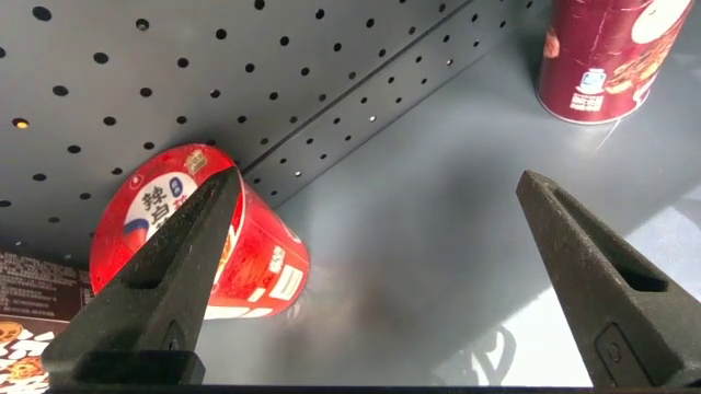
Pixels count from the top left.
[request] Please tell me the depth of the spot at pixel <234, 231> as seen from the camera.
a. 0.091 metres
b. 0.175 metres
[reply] b
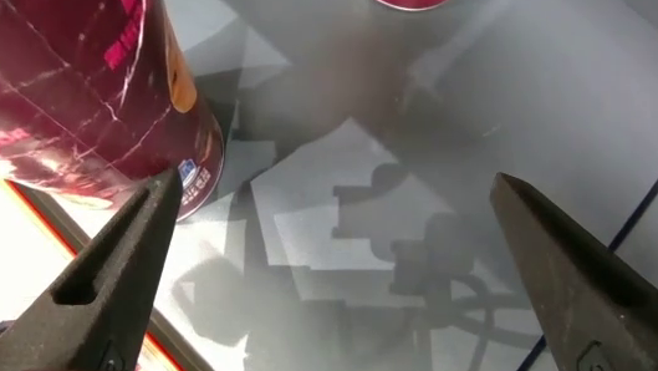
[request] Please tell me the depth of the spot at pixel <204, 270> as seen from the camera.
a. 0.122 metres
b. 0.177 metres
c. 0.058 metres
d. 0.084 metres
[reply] b
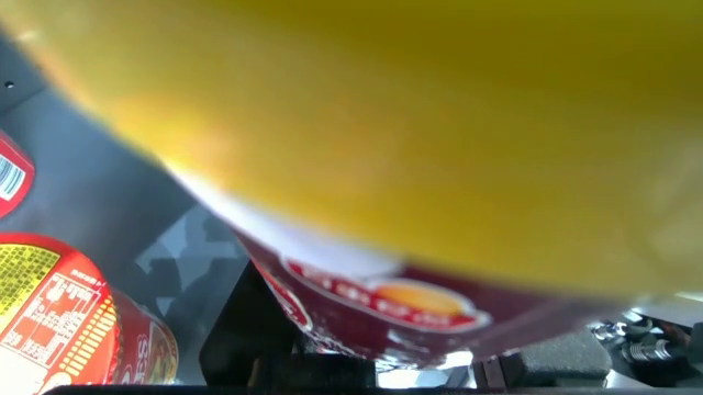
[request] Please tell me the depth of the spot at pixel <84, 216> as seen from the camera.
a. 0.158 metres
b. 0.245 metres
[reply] b
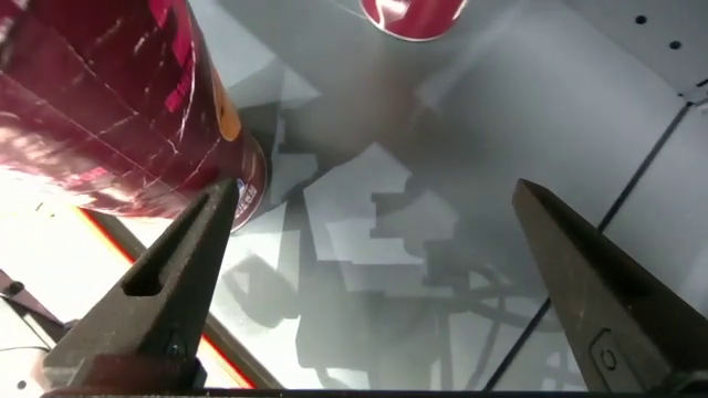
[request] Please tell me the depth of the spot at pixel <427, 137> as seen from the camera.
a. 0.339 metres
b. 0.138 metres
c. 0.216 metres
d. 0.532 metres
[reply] c
